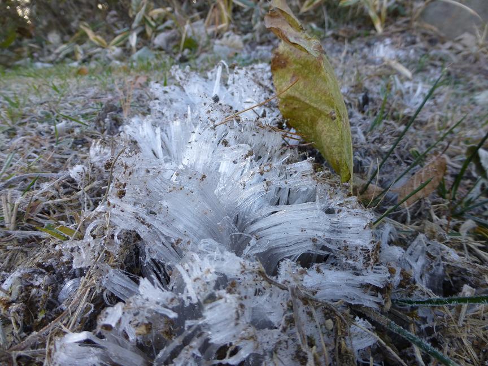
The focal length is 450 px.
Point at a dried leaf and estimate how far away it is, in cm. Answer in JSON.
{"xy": [422, 177], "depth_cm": 26.5}
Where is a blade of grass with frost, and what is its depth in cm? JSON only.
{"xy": [404, 131], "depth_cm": 23.8}
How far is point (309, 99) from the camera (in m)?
0.22
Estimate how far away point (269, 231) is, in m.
0.18
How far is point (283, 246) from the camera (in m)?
0.18
